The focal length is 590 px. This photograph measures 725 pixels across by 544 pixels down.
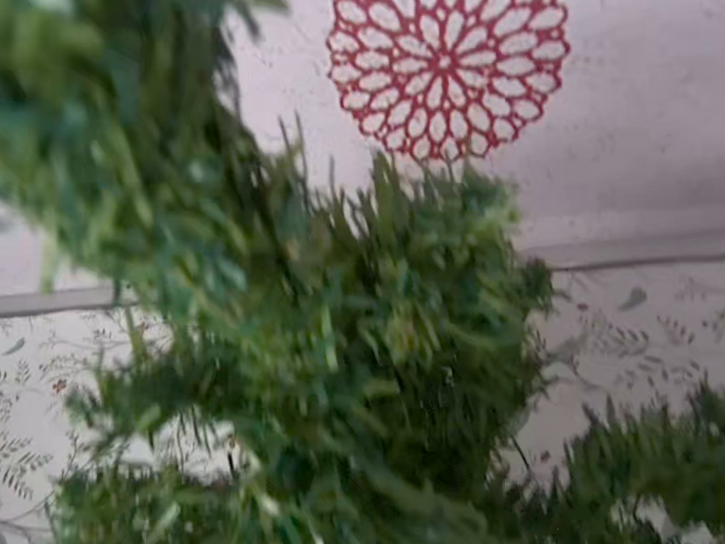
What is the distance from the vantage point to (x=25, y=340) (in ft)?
2.073

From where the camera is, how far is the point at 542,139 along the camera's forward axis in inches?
18.96

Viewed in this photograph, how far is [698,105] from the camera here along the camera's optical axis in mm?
445

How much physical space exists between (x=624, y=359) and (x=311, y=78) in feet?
1.014

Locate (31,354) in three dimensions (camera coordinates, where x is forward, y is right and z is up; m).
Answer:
(0.616, -0.352, -0.084)

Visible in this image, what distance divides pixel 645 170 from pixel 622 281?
0.085 meters

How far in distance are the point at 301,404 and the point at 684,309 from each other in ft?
1.337

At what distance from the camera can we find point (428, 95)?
0.463 meters

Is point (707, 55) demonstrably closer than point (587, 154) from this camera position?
Yes

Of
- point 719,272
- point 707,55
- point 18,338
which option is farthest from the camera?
point 18,338

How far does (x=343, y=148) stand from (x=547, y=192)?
17.8cm

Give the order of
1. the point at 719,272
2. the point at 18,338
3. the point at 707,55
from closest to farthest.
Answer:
1. the point at 707,55
2. the point at 719,272
3. the point at 18,338

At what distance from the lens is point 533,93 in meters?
0.454

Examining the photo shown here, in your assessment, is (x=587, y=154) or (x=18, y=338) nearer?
(x=587, y=154)

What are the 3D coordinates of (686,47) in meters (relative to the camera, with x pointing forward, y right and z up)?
(0.415, 0.218, 0.138)

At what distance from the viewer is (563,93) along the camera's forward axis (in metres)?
0.451

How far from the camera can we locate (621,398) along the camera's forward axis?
0.425 meters

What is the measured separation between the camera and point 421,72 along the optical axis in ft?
1.479

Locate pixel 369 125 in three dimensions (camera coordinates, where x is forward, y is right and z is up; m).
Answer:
(0.488, 0.005, 0.107)

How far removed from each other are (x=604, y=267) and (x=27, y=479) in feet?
1.771

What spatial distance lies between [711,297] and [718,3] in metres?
0.193

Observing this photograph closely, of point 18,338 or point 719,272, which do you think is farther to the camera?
point 18,338

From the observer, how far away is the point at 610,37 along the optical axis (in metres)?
0.417
